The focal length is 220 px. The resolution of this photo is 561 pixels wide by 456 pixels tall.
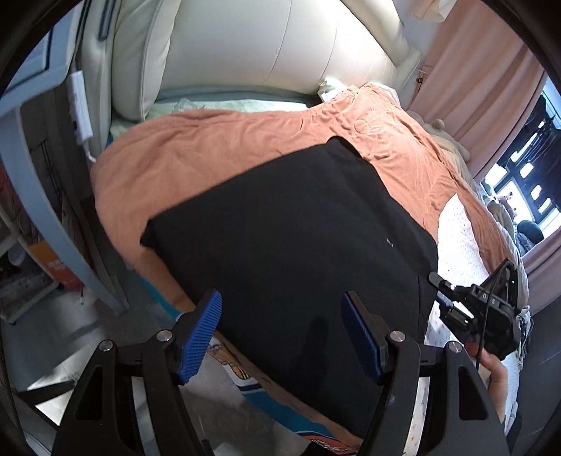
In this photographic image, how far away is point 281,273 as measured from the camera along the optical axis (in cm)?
14.3

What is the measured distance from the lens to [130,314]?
1.538ft

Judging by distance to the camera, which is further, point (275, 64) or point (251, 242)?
point (275, 64)

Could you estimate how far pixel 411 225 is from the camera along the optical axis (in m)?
0.267

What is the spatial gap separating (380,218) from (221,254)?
0.202 m

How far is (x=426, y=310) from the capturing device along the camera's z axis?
0.189m

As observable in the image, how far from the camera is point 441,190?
23.94 inches

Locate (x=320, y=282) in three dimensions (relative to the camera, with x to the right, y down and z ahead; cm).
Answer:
(3.0, 3.3, 15.1)

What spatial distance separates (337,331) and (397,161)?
58.0cm

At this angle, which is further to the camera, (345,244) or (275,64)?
(275,64)

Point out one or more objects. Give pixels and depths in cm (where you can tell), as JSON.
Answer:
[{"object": "floor", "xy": [88, 333]}, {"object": "orange bedspread", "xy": [217, 147], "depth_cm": 26.2}, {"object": "cream padded headboard", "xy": [262, 45]}, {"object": "window", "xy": [526, 182]}, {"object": "black garment", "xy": [291, 216], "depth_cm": 17.5}]

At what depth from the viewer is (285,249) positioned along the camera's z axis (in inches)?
6.09

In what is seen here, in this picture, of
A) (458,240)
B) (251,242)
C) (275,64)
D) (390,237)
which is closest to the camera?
(251,242)

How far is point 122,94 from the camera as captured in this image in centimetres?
18.4

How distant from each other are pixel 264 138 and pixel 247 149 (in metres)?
0.059

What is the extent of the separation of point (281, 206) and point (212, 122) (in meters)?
0.213

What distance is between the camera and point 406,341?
64mm

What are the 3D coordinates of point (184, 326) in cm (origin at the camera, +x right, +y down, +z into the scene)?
(-3.9, 3.7, 7.7)
